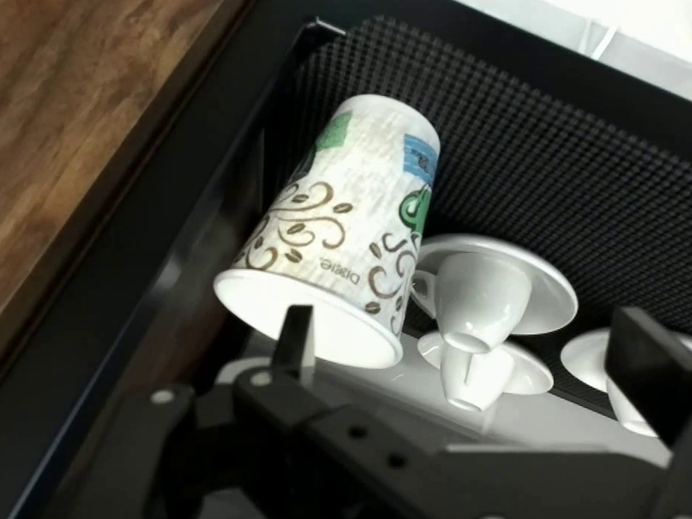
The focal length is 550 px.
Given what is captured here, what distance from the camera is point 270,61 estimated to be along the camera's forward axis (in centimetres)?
23.5

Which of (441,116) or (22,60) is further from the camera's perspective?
(441,116)

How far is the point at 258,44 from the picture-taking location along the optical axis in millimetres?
237

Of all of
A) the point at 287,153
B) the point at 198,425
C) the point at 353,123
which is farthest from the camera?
the point at 287,153

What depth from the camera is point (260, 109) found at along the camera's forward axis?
0.229m

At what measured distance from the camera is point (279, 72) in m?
0.236

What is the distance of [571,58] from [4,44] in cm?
23.5

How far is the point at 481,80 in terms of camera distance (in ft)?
0.800

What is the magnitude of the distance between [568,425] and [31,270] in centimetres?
52.9

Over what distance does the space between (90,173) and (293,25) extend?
0.114 m

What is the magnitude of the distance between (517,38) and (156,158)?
169 mm

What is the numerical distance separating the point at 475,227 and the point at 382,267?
0.131 meters

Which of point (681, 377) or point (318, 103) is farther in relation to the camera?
point (318, 103)

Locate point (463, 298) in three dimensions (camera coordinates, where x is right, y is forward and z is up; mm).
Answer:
(76, 354, -25)

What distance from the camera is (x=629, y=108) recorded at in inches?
9.78

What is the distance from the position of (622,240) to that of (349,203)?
0.533ft

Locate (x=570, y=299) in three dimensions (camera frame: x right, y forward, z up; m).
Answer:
(0.138, 0.335, -0.025)

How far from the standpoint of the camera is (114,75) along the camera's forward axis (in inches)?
8.02

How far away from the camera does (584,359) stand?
410 millimetres

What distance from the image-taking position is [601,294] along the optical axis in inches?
13.68

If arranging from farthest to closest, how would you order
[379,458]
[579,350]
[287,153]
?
[579,350] → [287,153] → [379,458]

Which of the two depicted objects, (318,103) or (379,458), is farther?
(318,103)

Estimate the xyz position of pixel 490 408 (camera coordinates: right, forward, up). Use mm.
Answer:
(146, 550, -150)
